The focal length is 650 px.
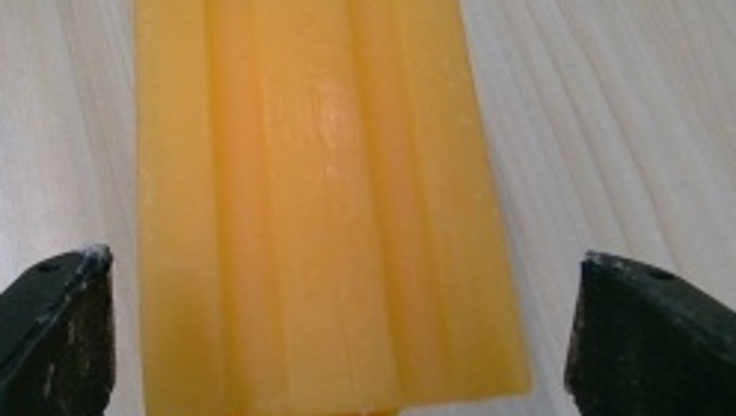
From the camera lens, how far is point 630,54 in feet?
0.86

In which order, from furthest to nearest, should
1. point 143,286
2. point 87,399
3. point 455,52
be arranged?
point 455,52, point 143,286, point 87,399

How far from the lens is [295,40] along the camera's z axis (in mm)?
136

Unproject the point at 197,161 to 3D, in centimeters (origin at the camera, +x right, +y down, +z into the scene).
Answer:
(-3.4, -0.9, 12.4)

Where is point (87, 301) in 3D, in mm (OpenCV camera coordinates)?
(-37, 12, 80)

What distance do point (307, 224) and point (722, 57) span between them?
214mm

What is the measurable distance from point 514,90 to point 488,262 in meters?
0.13

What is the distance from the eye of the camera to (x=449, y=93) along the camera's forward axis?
0.14 meters

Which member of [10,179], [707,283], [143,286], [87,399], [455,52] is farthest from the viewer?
[707,283]

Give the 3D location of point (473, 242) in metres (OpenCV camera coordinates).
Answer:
(0.020, 0.007, 0.128)

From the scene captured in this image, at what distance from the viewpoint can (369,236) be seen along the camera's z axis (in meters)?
0.13

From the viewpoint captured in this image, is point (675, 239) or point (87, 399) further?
point (675, 239)

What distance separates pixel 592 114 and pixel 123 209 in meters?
0.17

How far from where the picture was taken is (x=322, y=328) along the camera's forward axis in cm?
11.9

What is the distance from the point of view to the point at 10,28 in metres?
0.22

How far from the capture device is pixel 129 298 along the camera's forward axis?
19.4cm

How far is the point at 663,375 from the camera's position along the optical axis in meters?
0.08

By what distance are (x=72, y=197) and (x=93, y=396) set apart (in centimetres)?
13.6

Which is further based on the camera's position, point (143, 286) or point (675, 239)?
point (675, 239)

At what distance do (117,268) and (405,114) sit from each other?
0.11 meters

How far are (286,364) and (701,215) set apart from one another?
0.18 meters

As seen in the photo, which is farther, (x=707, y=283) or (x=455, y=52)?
(x=707, y=283)

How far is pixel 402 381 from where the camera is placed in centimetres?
12.0
